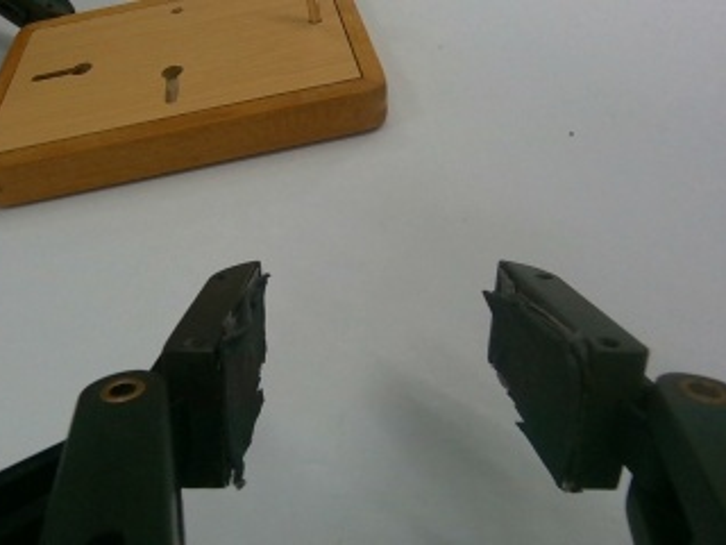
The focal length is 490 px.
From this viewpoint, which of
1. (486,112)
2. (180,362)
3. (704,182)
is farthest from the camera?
(486,112)

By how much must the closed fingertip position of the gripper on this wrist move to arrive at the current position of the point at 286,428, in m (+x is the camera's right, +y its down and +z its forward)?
(-0.024, 0.037, 0.025)

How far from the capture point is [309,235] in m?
0.178

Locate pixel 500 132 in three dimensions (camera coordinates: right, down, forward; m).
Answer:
(0.055, -0.056, 0.201)

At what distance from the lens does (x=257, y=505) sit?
12.6cm

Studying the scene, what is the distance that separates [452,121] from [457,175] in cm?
3.3

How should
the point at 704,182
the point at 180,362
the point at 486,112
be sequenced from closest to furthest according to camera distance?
the point at 180,362 < the point at 704,182 < the point at 486,112

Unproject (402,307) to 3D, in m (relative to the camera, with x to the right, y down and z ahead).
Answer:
(0.012, 0.011, 0.157)

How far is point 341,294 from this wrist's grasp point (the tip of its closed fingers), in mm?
50

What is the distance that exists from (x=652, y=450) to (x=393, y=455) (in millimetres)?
76

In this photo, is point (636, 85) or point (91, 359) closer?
point (91, 359)

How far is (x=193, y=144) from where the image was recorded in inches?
7.58

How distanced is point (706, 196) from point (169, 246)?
0.191 m

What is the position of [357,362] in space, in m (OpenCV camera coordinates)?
(-0.002, 0.027, 0.147)

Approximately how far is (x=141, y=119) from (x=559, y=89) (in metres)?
0.174

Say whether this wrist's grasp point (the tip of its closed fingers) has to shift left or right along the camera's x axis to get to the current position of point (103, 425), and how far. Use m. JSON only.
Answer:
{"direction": "left", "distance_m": 0.034}

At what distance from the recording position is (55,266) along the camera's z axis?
0.587ft

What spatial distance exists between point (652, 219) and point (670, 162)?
3.0cm

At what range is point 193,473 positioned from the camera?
0.236ft

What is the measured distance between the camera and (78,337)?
0.525 feet

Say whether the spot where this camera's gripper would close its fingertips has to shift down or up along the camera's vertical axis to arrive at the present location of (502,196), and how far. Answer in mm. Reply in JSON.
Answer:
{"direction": "up", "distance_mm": 34}

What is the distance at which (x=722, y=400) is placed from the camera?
0.213 ft

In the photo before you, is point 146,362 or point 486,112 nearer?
point 146,362

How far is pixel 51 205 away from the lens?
0.199 meters

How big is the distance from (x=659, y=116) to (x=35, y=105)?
0.842 ft

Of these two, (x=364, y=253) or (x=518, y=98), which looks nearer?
(x=364, y=253)

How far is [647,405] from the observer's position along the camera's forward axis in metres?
0.068
